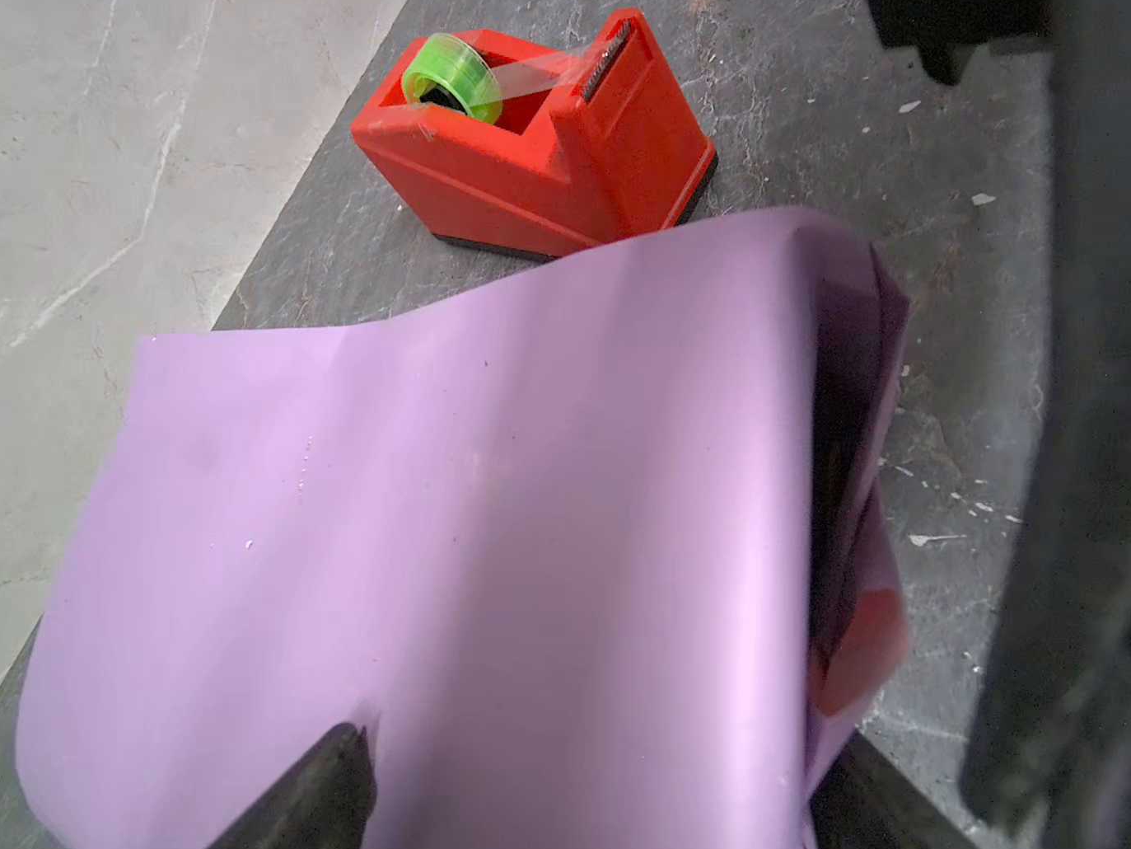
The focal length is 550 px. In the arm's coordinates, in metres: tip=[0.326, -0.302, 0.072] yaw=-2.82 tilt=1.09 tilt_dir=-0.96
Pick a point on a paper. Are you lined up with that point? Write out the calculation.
Paper: at (485, 536)
Spot straight below the gripper: (586, 767)
Offset right in the image: about -0.008 m
Offset up in the image: about 0.033 m
Image right, in the arm's axes = (cos(yaw), sin(yaw)) = (cos(-2.82), sin(-2.82)) = (-0.949, -0.316)
Image up, in the arm's axes = (-sin(yaw), cos(yaw)) = (0.316, -0.949)
Move = offset right * image right + offset up * image up = -0.008 * (-0.949, -0.316) + 0.033 * (0.316, -0.949) = (0.018, -0.029) m
Target = tip + move = (0.326, -0.302) + (0.018, -0.029) = (0.344, -0.331) m
Distance to move = sqrt(0.018^2 + (-0.029)^2) = 0.034 m
Lined up (within 0.02 m)? 0.034 >= 0.02, so no
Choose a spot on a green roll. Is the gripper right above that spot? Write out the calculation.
Green roll: at (452, 84)
Spot straight below the gripper: (586, 767)
Offset right in the image: about -0.050 m
Offset up in the image: about 0.225 m
Image right, in the arm's axes = (cos(yaw), sin(yaw)) = (cos(-2.82), sin(-2.82)) = (-0.949, -0.316)
Image up, in the arm's axes = (-sin(yaw), cos(yaw)) = (0.316, -0.949)
Move = offset right * image right + offset up * image up = -0.050 * (-0.949, -0.316) + 0.225 * (0.316, -0.949) = (0.119, -0.198) m
Target = tip + move = (0.326, -0.302) + (0.119, -0.198) = (0.445, -0.500) m
Distance to move = sqrt(0.119^2 + (-0.198)^2) = 0.231 m
Lined up (within 0.02 m)? 0.231 >= 0.02, so no
